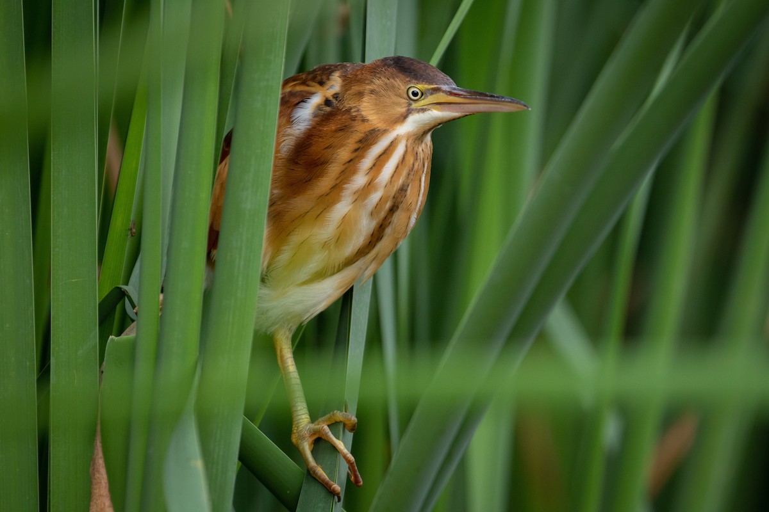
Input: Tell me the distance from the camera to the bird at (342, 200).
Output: About 0.460 m.
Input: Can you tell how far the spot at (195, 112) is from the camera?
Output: About 0.300 m.
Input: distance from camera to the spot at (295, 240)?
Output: About 0.465 m.
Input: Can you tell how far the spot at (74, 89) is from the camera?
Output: About 0.309 m.
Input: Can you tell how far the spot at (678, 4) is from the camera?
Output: About 0.271 m.
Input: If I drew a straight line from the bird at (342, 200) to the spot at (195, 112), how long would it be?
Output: About 0.164 m.
